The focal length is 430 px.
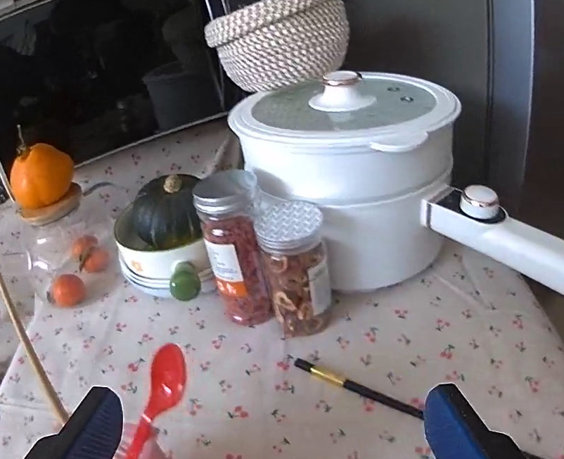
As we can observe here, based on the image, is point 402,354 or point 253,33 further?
point 253,33

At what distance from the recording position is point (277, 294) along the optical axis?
392mm

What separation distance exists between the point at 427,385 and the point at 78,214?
1.375 feet

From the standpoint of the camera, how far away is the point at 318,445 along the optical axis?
309 mm

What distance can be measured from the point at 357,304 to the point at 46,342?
356mm

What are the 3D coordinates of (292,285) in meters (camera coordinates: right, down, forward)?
(0.010, 0.049, 0.375)

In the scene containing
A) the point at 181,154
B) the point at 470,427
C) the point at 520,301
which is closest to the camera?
the point at 470,427

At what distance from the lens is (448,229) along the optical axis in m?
0.38

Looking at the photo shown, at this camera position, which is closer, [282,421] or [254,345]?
[282,421]

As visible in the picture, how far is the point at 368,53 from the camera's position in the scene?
724 mm

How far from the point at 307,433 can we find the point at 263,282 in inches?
5.89

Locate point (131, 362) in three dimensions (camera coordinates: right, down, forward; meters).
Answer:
(-0.153, 0.132, 0.406)

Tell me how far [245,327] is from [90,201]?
250 millimetres

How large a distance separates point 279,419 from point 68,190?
0.35 meters

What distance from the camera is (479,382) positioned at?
33.1 centimetres

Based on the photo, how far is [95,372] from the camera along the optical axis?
0.40 m

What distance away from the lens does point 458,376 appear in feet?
1.12

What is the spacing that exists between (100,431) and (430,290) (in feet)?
1.33

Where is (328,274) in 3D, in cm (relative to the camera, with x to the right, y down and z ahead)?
(4.2, 4.1, 39.4)

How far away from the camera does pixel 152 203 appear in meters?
0.46

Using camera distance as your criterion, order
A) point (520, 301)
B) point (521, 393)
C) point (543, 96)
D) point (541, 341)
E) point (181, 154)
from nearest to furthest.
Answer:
point (521, 393) < point (541, 341) < point (520, 301) < point (543, 96) < point (181, 154)

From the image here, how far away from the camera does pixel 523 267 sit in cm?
32.3

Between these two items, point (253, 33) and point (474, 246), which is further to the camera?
point (253, 33)
